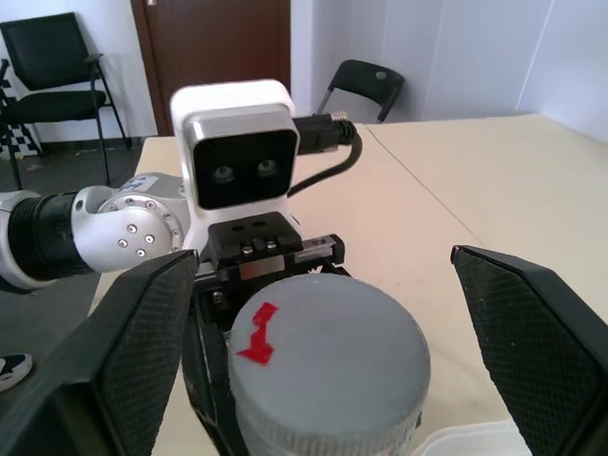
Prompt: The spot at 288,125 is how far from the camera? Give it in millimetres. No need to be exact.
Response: 139

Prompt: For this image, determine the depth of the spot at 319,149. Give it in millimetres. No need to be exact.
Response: 178

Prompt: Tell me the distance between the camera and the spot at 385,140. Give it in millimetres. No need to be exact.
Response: 660

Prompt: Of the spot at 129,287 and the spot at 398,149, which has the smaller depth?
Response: spot at 129,287

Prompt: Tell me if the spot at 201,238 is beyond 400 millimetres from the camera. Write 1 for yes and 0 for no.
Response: 0

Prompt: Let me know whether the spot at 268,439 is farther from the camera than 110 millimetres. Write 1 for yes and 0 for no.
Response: 0

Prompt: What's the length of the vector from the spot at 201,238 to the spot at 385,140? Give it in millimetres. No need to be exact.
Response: 551

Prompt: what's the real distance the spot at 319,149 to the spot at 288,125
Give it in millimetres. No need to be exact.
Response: 42

